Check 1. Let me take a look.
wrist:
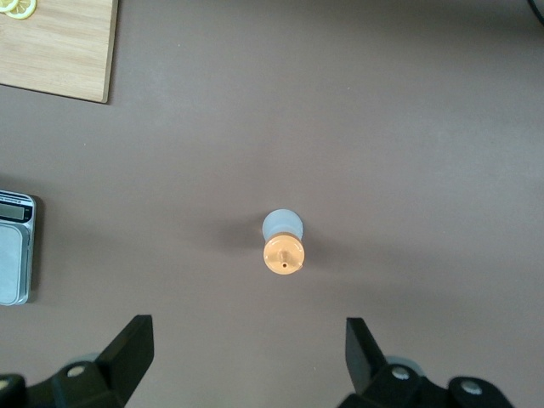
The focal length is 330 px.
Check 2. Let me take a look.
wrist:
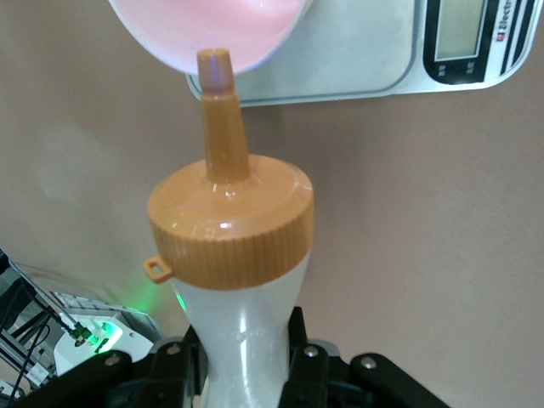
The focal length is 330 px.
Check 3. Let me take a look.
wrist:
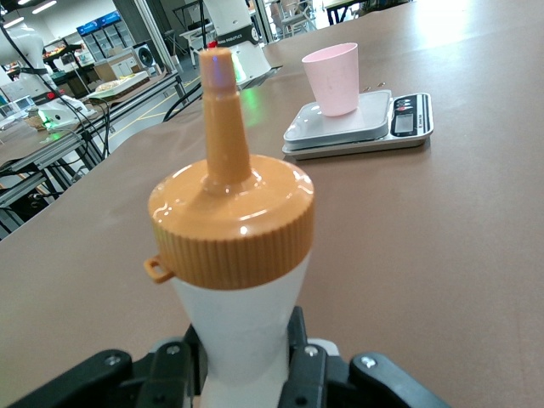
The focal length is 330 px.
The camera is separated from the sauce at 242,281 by 0.089 metres.
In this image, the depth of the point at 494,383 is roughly 0.187 metres.
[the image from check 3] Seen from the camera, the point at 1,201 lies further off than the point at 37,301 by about 0.764 metres.
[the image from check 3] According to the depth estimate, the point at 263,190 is 0.094 metres from the camera.
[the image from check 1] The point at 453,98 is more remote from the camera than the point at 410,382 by 0.448 metres.
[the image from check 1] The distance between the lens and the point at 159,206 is 0.581 metres.
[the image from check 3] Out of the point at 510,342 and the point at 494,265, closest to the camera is the point at 510,342.
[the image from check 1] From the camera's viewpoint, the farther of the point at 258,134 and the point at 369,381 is the point at 258,134.
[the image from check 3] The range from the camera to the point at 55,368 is 0.299 metres.
